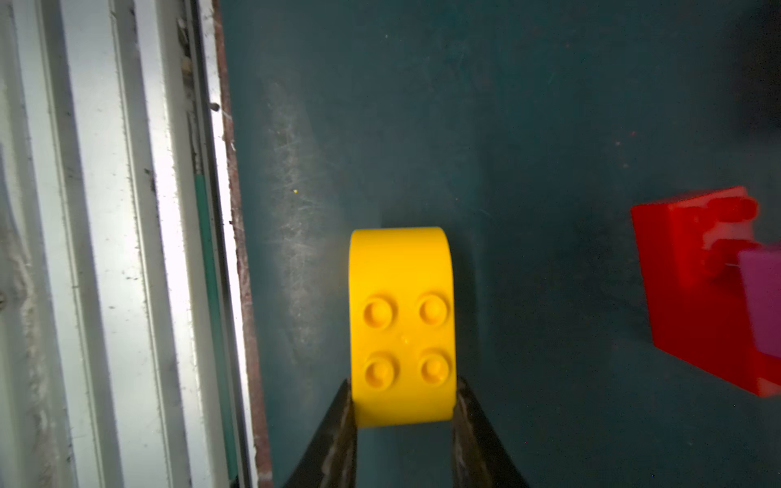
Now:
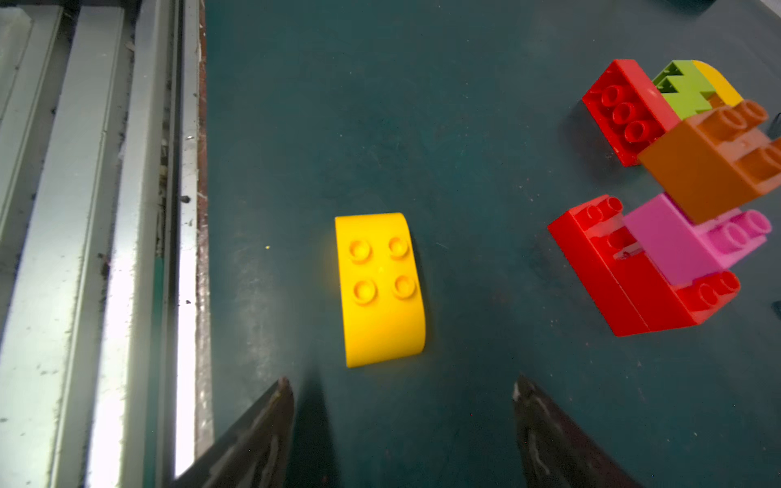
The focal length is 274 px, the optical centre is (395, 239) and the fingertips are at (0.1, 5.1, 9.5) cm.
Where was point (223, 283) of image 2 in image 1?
[256, 222]
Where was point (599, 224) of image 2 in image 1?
[703, 234]
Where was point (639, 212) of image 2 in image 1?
[764, 258]
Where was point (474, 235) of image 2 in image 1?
[530, 206]
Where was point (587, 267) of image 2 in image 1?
[661, 282]
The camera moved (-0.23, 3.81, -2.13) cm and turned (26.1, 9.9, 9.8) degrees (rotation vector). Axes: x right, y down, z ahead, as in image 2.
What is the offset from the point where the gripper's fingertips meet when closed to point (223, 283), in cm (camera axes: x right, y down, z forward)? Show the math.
Match in image 1: (256, 222)
Lens distortion: small
Without the rotation = (256, 222) rotated by (-26.1, -9.9, -9.8) degrees = (180, 395)
Parallax in y = 395 − 283 = 112 px
Pixels from centre = 395 − 239 = 156 px
Depth = (focal length × move down − pixels from centre × move ahead) / parallax = (274 × 3.81 − 156 × (-2.13)) / 112 = (1043.94 − (-332.28)) / 112 = 1376.22 / 112 = 12.3 cm
Right of the camera ≈ -7.8 cm
Down from the camera ≈ 1.8 cm
From the fingertips = (right, down, depth) − fingertips = (-7.8, 1.8, 12.3) − (0.1, 5.1, 9.5) = (-7.9, -3.3, 2.8) cm
Between the fingers? no
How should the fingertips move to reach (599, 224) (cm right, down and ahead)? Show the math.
Match in image 1: (703, 234)
Lens distortion: small
Without the rotation = (703, 234) rotated by (-26.1, -9.9, -9.8) degrees = (630, 311)
Parallax in y = 311 − 224 = 87 px
Pixels from centre = 311 − 239 = 72 px
Depth = (focal length × move down − pixels from centre × move ahead) / parallax = (274 × 3.81 − 72 × (-2.13)) / 87 = (1043.94 − (-153.36)) / 87 = 1197.3 / 87 = 13.8 cm
Right of the camera = (x − centre x) × depth / focal length = (599 − 395) × 13.8 / 274 = 10.3 cm
Down from the camera = (y − centre y) × depth / focal length = (224 − 239) × 13.8 / 274 = -0.8 cm
From the fingertips = (right, down, depth) − fingertips = (10.3, -0.8, 13.8) − (0.1, 5.1, 9.5) = (10.2, -5.9, 4.3) cm
Between the fingers? no
